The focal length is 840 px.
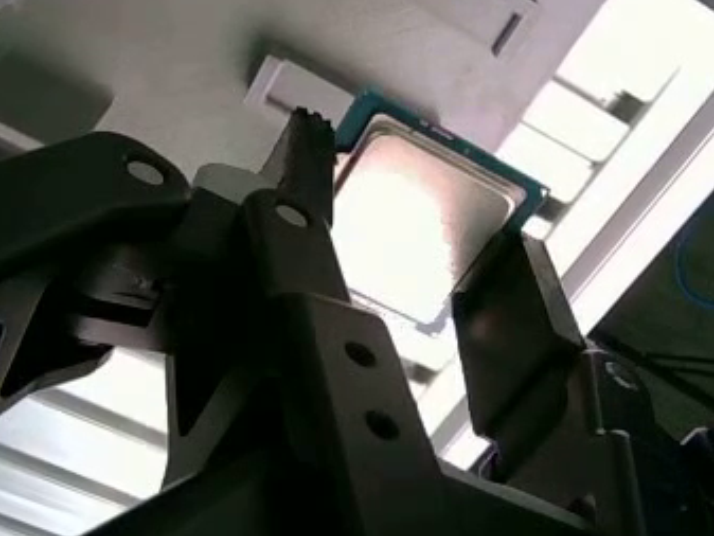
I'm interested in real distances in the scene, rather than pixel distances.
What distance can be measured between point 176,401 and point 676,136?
0.660ft

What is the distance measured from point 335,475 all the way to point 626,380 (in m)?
0.060

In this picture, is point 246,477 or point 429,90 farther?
point 429,90

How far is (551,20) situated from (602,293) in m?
0.101

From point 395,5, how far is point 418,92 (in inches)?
1.05

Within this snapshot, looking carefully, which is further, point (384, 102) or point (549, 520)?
point (384, 102)

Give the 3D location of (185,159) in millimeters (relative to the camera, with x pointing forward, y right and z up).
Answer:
(260, -53, 33)

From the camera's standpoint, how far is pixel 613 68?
0.822ft

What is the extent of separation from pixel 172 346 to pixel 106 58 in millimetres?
152

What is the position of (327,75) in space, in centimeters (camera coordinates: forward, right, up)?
(24.1, -0.9, 5.5)

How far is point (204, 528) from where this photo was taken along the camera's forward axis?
0.072m

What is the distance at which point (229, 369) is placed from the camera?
105 mm

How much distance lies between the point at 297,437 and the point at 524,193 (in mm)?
82

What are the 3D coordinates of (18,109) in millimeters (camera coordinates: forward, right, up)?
(226, -92, 43)

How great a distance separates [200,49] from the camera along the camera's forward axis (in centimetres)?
24.1

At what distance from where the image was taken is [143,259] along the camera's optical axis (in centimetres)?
11.0

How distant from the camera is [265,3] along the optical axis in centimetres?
23.4

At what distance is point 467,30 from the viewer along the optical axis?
0.234 metres

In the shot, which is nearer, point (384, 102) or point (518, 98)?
point (384, 102)

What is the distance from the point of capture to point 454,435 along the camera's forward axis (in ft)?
1.081

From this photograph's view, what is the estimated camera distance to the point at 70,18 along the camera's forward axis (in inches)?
9.33

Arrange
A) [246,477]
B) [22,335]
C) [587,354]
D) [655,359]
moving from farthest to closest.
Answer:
1. [655,359]
2. [587,354]
3. [22,335]
4. [246,477]

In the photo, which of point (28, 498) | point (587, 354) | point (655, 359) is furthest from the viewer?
point (655, 359)
